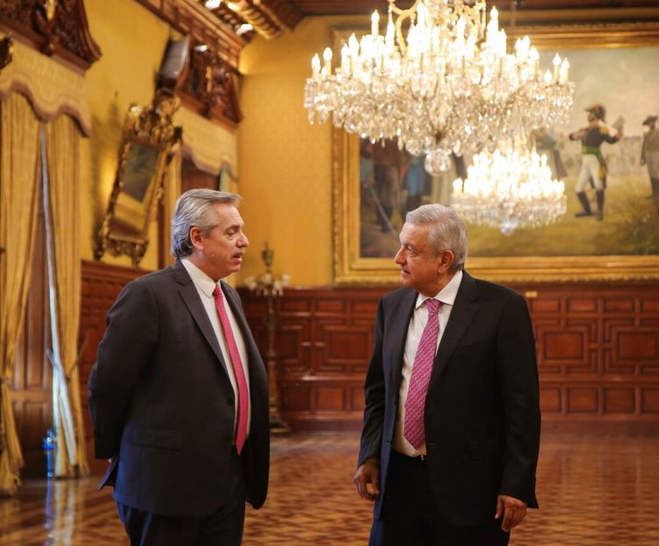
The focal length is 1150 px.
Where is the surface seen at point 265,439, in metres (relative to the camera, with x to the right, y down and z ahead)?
(-0.20, 0.52, 3.59)

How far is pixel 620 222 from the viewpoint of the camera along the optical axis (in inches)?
587

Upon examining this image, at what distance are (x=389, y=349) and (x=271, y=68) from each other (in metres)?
12.2

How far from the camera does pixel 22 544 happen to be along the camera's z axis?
21.8 feet

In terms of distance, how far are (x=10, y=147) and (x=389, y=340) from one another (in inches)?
236

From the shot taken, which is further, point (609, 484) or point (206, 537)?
point (609, 484)

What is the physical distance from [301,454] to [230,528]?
351 inches

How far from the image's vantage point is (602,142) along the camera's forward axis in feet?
49.1

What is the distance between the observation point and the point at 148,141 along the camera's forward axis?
1132 centimetres

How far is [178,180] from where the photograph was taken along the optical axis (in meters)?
12.7

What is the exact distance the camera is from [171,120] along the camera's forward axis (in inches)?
463

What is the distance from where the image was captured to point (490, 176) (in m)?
13.2

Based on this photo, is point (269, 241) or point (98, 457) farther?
point (269, 241)

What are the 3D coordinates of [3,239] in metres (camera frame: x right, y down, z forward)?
(-2.50, -0.26, 8.85)

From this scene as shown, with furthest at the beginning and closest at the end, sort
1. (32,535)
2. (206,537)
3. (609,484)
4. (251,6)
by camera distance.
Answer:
1. (251,6)
2. (609,484)
3. (32,535)
4. (206,537)

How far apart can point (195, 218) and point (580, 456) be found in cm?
938

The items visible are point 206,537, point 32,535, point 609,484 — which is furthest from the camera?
point 609,484

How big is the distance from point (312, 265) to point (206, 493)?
39.0ft

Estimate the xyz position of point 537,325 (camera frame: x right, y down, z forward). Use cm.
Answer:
(268, 68, 1491)

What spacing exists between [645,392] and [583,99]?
12.6 feet

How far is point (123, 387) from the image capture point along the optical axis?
3.37m

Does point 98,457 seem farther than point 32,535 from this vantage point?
No

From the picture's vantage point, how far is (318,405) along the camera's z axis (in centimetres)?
1516
